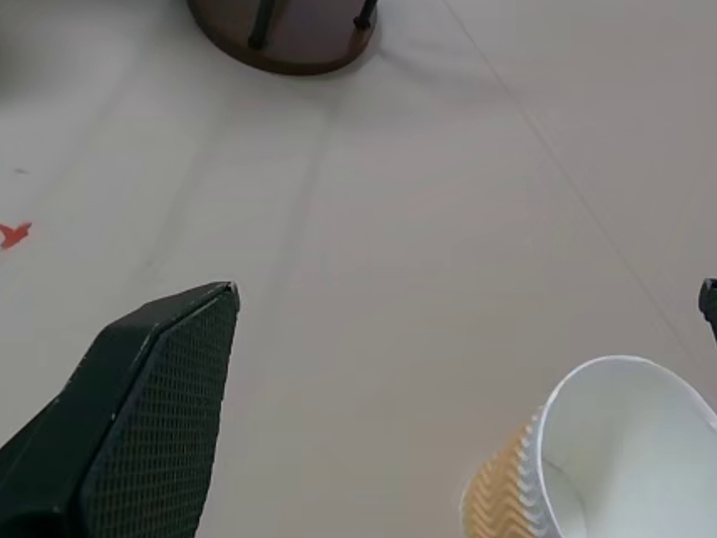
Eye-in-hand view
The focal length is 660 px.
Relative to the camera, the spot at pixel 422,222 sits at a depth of 33 cm.
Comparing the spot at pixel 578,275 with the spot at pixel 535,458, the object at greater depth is the spot at pixel 578,275.
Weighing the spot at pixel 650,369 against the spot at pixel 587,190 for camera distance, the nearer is the spot at pixel 650,369.
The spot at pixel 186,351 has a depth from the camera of 8 cm.
